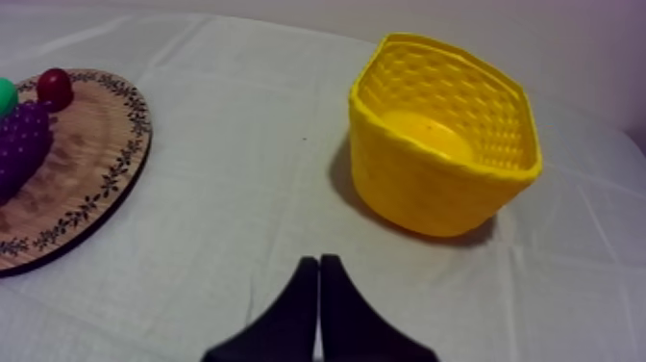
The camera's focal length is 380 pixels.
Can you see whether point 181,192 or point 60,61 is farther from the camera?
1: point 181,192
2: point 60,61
2
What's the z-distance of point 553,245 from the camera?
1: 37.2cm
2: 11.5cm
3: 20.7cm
1
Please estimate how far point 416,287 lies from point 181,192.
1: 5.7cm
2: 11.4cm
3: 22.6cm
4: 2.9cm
3
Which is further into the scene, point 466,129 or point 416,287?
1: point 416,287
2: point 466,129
2
